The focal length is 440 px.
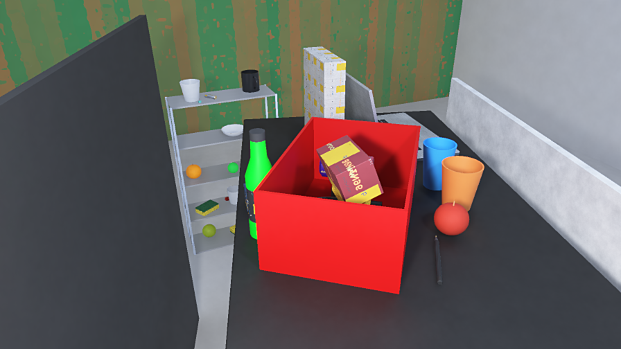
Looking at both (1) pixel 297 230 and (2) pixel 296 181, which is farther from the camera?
(2) pixel 296 181

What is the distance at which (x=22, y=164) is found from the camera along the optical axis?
642 millimetres

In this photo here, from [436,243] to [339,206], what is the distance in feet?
0.903

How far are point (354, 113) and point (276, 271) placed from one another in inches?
24.83

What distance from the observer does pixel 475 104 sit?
1.411 meters

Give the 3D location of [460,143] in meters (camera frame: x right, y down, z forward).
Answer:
(0.457, -0.094, 1.344)

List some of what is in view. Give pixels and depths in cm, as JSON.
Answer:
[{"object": "box", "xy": [350, 170], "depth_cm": 76.8}, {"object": "cup", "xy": [436, 160], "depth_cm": 104.6}]

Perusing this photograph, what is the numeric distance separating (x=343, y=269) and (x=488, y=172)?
23.64 inches

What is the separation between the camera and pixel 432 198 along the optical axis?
1.058 metres

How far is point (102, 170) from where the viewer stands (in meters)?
0.947

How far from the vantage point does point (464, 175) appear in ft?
3.089

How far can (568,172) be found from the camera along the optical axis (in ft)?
3.234

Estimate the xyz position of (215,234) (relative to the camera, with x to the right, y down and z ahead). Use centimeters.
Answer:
(-54.3, 34.4, 253.0)

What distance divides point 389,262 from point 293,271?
182 mm

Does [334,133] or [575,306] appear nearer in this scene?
[575,306]

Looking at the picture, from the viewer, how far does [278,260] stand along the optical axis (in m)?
0.811

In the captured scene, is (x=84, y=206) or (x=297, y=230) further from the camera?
(x=84, y=206)

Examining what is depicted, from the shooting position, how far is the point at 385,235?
0.723 metres
